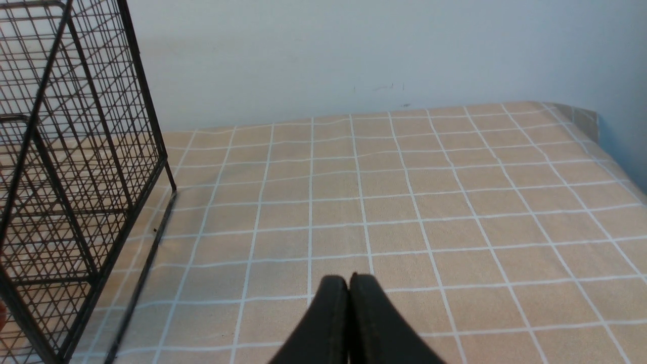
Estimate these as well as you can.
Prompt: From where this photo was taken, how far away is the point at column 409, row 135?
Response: 54.4 cm

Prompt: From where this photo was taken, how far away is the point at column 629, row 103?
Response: 61.8 cm

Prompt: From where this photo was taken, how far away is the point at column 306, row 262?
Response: 37.0 cm

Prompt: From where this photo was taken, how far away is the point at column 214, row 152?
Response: 53.2 cm

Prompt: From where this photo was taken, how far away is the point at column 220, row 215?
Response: 43.0 cm

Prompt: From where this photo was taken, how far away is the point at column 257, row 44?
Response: 53.9 cm

